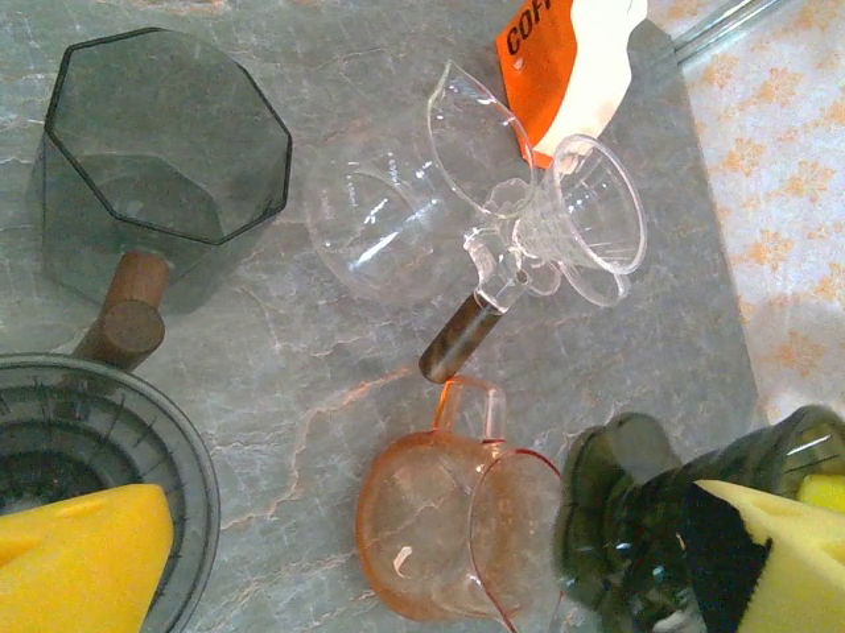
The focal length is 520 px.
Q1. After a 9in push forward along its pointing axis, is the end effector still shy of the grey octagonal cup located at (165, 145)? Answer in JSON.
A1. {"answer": false}

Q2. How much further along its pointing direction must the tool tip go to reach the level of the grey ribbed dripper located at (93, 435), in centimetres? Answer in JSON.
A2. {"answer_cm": 7.5}

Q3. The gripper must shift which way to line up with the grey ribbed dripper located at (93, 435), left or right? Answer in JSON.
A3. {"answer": "left"}

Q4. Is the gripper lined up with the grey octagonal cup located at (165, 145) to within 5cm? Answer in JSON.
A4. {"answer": false}

